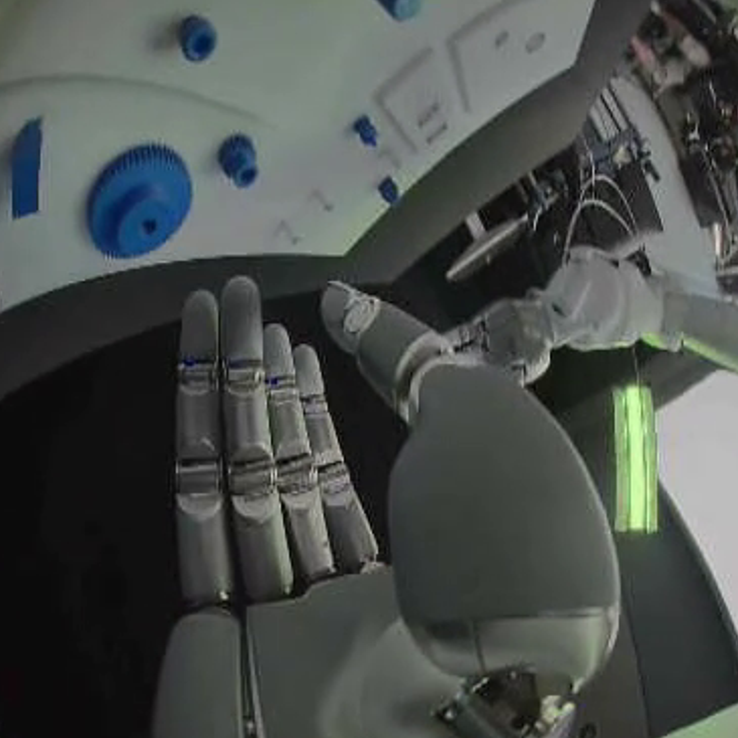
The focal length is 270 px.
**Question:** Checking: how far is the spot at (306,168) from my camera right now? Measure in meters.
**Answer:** 0.203 meters

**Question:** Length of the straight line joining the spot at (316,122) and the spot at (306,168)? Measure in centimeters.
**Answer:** 4.0 centimeters

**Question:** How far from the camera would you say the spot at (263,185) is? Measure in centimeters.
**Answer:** 18.9 centimeters

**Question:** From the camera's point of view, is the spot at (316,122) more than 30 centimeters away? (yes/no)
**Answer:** no

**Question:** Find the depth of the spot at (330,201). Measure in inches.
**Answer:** 10.6 inches

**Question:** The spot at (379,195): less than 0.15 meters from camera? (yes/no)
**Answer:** no

